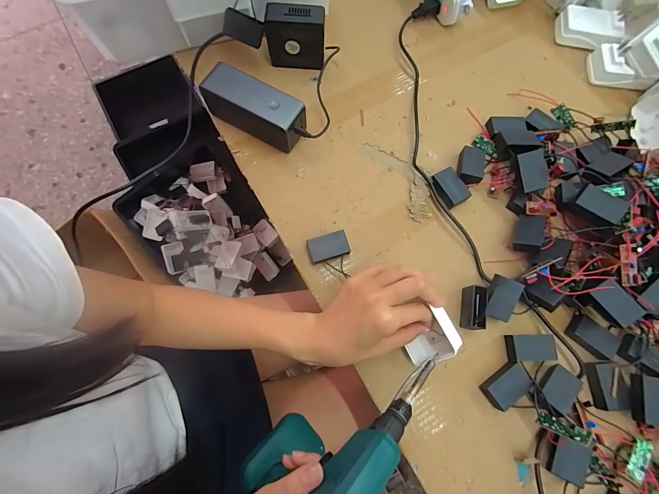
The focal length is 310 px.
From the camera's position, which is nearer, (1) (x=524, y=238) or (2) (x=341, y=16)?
(1) (x=524, y=238)

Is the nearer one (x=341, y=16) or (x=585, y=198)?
(x=585, y=198)

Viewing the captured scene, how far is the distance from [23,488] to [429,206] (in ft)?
1.396

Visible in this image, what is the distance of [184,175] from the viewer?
3.219 feet

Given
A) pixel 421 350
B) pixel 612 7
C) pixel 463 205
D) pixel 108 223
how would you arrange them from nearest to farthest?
pixel 421 350 < pixel 463 205 < pixel 612 7 < pixel 108 223

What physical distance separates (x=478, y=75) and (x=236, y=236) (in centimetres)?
74.4

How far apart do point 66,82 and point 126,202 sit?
802mm

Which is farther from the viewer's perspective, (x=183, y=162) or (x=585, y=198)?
(x=183, y=162)

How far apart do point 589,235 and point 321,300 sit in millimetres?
340

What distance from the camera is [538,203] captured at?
15.30 inches

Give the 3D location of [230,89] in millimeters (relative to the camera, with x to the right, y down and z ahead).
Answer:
(-122, -195, 386)

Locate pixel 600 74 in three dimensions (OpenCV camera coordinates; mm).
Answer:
(396, -251, 457)

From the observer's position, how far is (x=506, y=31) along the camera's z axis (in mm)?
492

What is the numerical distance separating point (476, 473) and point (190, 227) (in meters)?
0.838

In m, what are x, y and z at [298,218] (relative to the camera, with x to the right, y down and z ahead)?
(-0.039, -0.036, 0.401)

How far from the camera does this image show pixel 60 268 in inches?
10.41

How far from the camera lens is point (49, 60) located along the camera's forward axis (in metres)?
1.299

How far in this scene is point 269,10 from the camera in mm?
397

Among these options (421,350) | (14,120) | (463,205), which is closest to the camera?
(421,350)

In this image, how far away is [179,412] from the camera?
1.206 ft

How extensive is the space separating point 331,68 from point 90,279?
0.402 metres

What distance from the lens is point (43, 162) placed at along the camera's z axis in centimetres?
118.5

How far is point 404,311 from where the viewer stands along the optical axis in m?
0.301
